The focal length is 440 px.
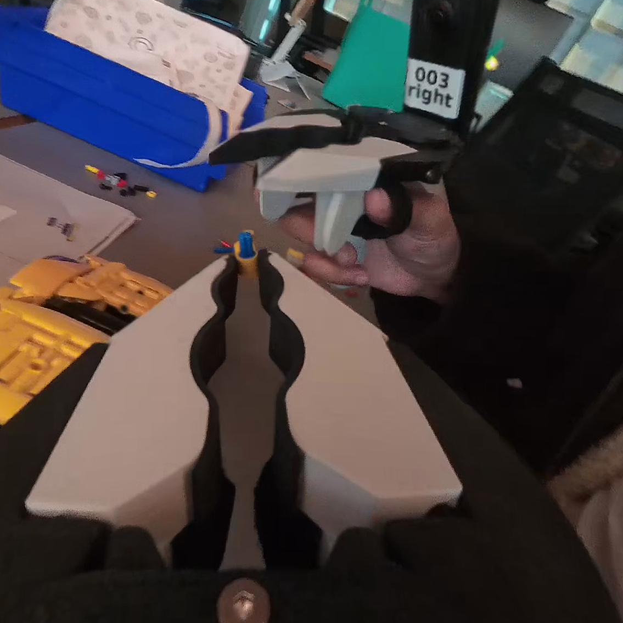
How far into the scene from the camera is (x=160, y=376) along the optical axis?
84 mm

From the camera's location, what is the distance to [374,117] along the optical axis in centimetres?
27.6

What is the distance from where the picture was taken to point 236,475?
0.26 meters

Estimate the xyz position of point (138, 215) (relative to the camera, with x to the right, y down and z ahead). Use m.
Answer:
(-0.175, -0.096, 0.420)

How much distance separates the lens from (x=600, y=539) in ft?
0.91

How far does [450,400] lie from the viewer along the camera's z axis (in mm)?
86

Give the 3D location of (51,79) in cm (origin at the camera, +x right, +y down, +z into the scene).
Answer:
(-29.1, -25.9, 45.1)

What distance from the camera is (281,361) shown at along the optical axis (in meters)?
0.11

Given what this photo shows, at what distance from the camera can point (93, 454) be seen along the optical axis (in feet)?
0.22

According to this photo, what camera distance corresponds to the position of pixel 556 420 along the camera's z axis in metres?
0.35

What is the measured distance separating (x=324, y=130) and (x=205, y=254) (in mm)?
204

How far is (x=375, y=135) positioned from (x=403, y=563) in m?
0.25

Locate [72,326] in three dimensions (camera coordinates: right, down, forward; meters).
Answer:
(-0.114, 0.007, 0.195)

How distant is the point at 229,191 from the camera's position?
554 mm
